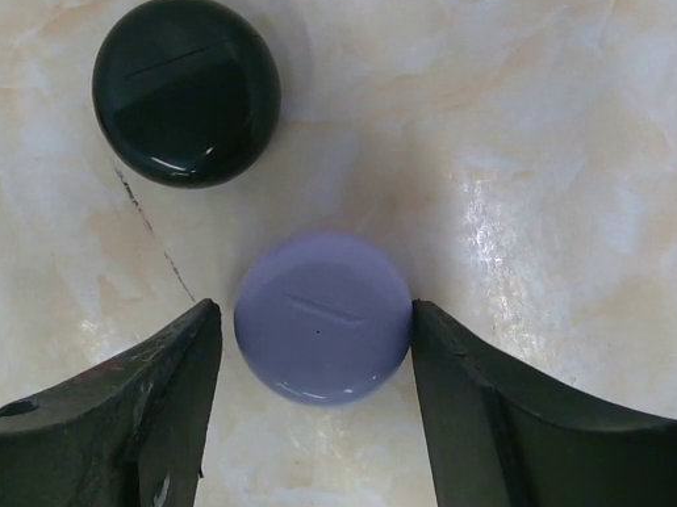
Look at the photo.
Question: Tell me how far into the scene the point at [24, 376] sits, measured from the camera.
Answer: ~0.165 m

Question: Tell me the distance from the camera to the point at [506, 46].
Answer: ~0.138 m

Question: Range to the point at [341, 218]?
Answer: ~0.150 m

